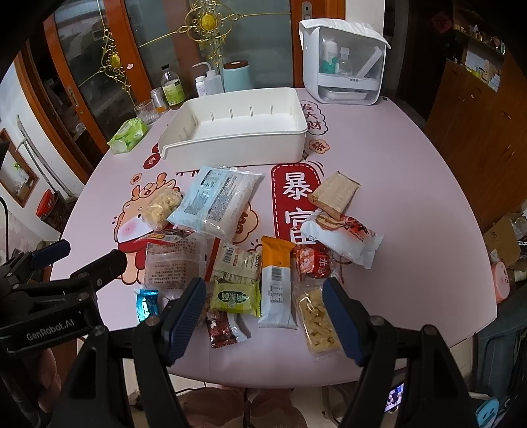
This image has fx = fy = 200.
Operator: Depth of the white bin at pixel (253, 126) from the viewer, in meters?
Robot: 0.484 m.
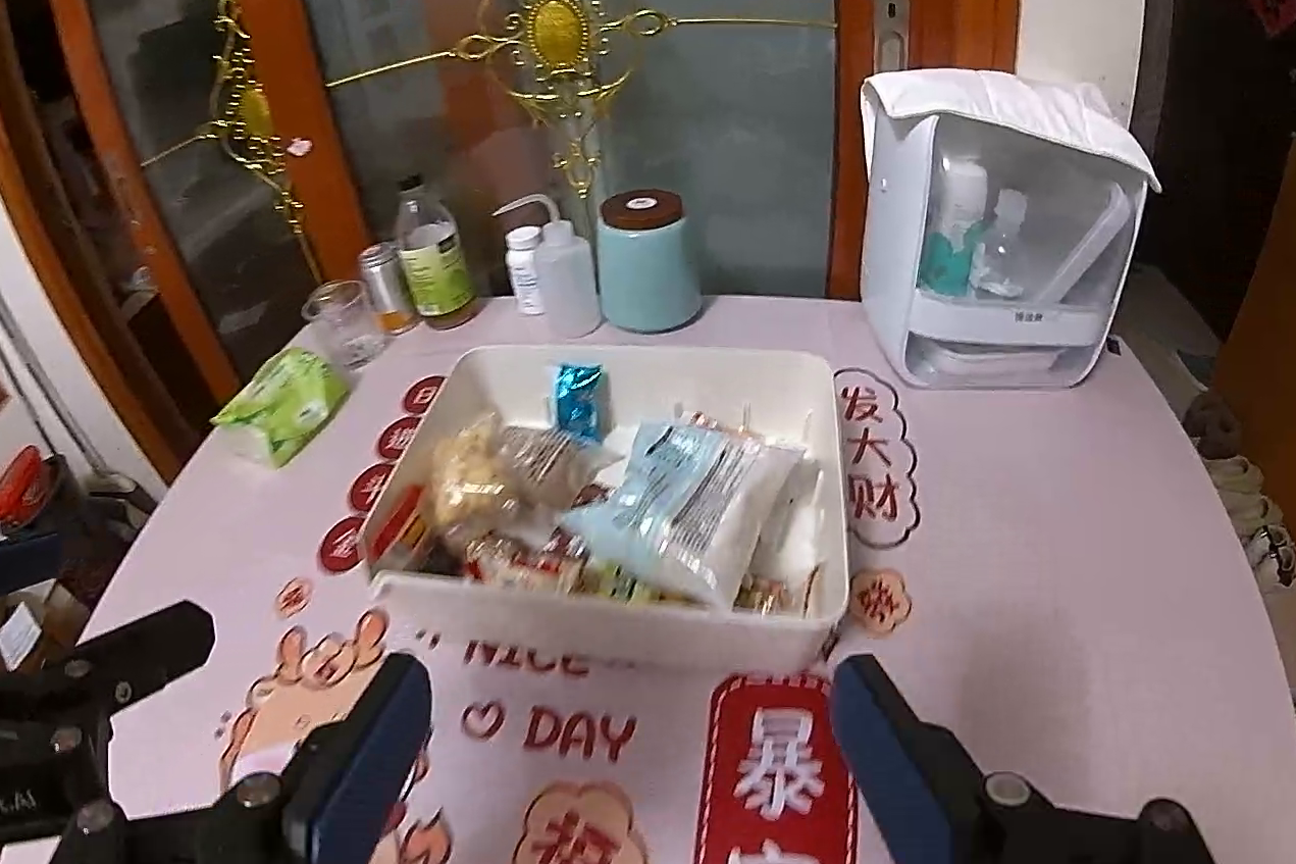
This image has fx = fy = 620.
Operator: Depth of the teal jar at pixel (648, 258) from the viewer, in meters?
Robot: 0.589 m.
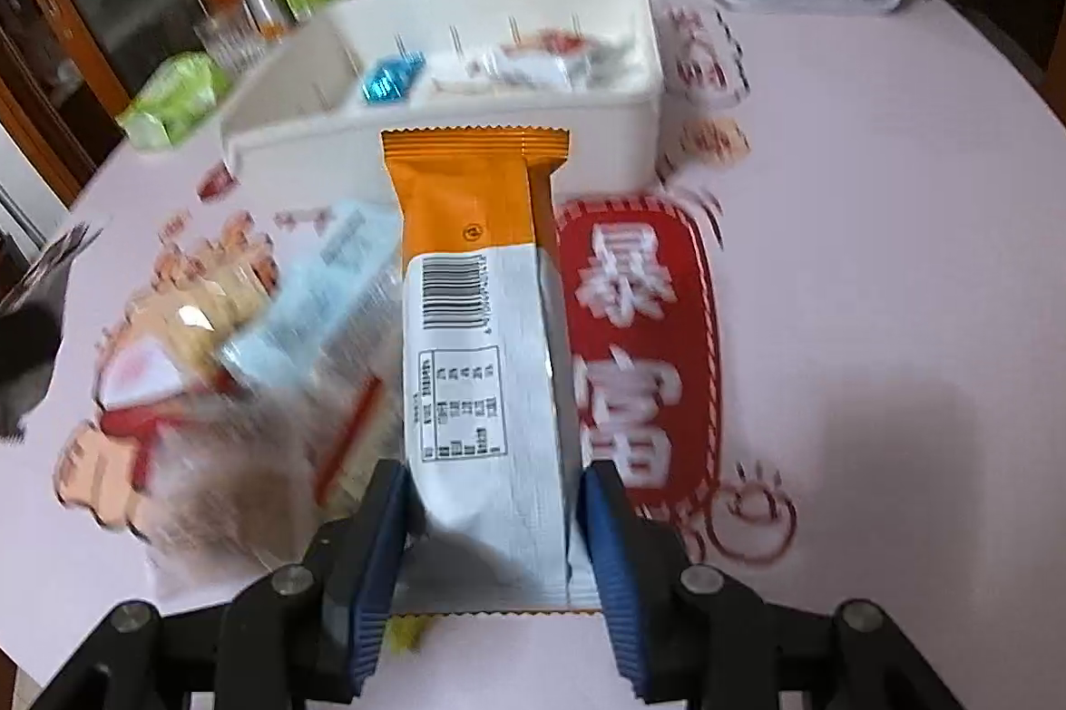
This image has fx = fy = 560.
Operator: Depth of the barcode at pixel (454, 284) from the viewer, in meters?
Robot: 0.130 m.
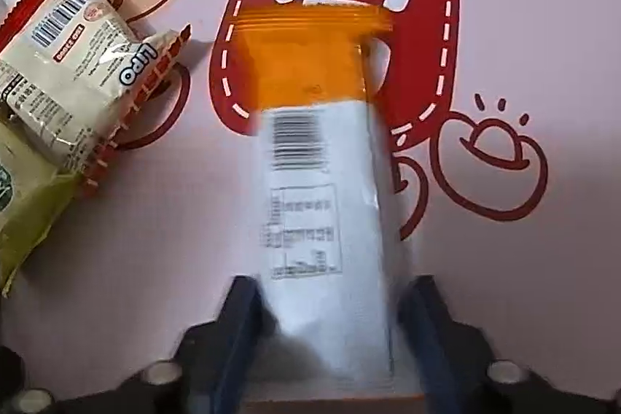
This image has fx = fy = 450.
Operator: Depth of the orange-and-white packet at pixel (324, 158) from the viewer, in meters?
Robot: 0.127 m.
